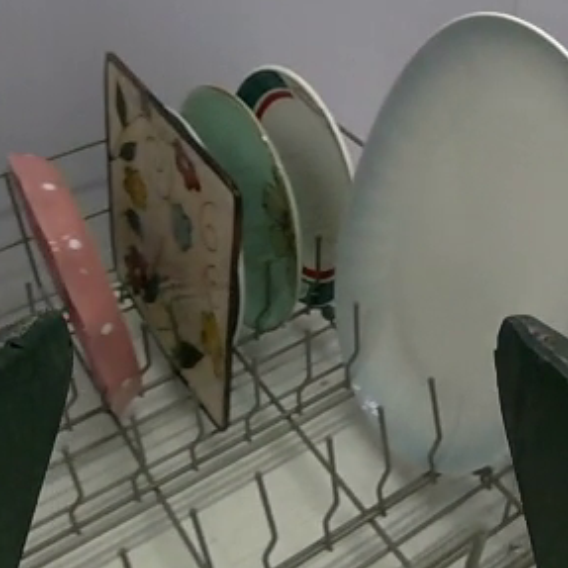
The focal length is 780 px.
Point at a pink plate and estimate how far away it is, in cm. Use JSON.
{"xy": [56, 220], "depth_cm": 47.0}
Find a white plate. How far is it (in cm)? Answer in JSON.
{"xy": [487, 190], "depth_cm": 46.6}
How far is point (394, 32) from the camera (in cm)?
81.4
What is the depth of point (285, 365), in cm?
65.5
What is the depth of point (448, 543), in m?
0.54
